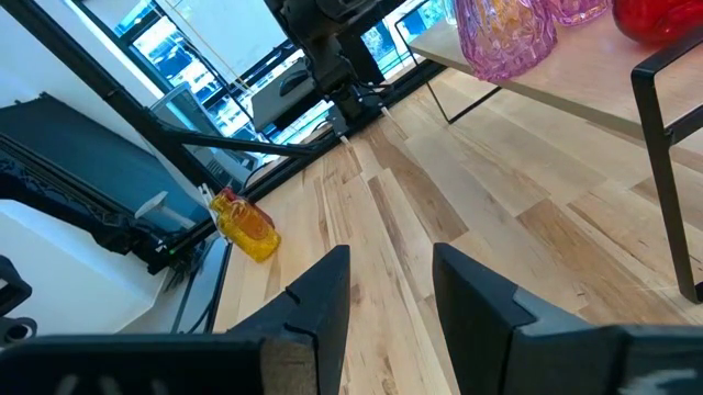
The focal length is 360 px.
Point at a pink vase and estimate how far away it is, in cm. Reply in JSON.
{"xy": [506, 26], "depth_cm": 26.8}
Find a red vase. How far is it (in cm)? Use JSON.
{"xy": [653, 21], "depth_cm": 19.6}
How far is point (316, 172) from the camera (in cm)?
75.9
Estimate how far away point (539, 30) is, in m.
0.26
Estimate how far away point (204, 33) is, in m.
3.19
